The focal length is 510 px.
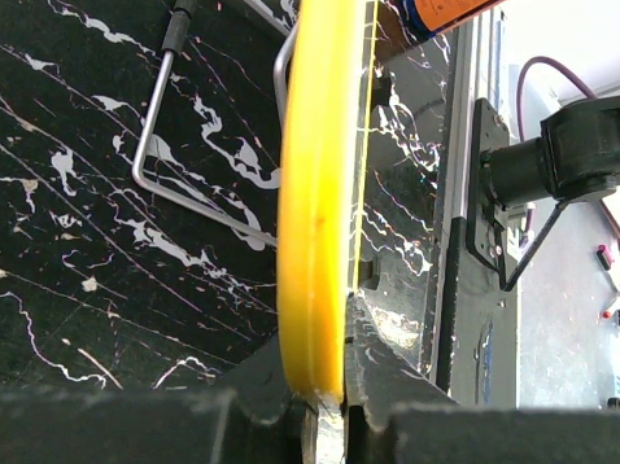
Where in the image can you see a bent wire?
(165, 156)

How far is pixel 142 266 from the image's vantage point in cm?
24.9

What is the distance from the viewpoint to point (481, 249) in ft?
1.599

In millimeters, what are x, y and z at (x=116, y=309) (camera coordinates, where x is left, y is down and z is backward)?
(89, 36, -235)

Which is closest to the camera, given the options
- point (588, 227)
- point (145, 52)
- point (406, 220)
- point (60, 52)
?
point (60, 52)

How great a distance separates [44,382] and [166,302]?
6.4 cm

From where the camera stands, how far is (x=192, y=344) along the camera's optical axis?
0.258 meters

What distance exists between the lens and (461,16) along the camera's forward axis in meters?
0.481

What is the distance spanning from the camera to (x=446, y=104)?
522mm

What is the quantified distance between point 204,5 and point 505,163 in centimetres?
33.6

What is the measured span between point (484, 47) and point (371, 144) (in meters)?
0.305

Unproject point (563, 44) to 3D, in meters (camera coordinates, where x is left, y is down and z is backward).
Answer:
(-0.392, -0.290, -0.765)

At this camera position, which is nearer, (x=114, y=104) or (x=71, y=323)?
(x=71, y=323)

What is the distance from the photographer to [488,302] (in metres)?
0.484

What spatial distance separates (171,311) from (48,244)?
6.5 cm

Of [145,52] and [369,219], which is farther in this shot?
[369,219]

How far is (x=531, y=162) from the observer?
490 millimetres

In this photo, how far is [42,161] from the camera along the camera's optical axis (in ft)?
0.744
